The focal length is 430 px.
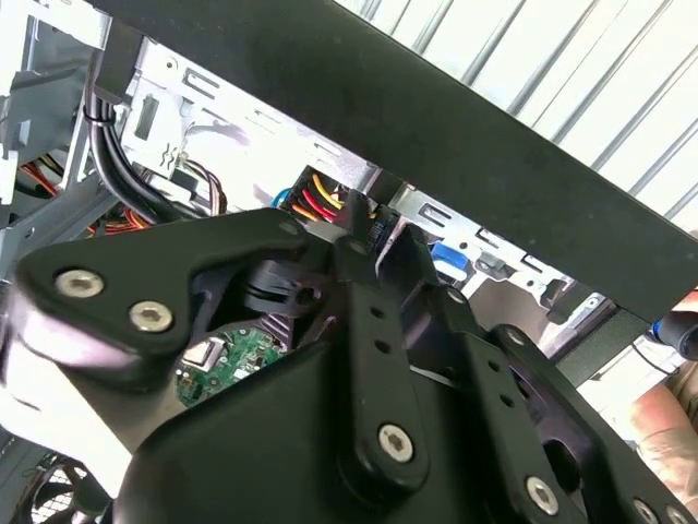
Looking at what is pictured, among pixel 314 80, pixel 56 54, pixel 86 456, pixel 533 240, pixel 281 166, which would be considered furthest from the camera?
pixel 281 166

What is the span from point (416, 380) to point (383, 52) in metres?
0.095

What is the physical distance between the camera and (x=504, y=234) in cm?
15.7

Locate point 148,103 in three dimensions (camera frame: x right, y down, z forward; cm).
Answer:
(-11.5, -9.0, 24.6)

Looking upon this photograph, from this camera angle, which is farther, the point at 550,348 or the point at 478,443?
the point at 550,348

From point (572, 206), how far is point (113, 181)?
198 millimetres

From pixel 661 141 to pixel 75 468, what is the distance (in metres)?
0.539

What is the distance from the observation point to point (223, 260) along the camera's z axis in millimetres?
91

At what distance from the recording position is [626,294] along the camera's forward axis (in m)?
0.167

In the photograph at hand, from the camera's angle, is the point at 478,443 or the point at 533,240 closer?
the point at 478,443

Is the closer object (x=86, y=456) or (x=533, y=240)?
(x=86, y=456)

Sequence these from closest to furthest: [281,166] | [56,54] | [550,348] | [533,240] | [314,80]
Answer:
[314,80]
[533,240]
[550,348]
[56,54]
[281,166]

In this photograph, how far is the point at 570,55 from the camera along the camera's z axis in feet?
0.932

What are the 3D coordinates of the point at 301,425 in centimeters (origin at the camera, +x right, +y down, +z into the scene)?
(-0.7, 2.6, 6.9)

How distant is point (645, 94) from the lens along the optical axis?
29.8 cm

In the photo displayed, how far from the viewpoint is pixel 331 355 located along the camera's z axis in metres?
0.086

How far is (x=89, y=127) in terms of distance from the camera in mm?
177

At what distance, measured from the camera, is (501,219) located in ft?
0.505

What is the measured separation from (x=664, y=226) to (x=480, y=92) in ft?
0.581

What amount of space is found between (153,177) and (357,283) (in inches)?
10.64

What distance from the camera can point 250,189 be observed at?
1.101ft

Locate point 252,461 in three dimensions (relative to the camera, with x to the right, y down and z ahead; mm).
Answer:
(-13, 28, 60)

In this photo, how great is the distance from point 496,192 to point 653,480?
9.3 cm
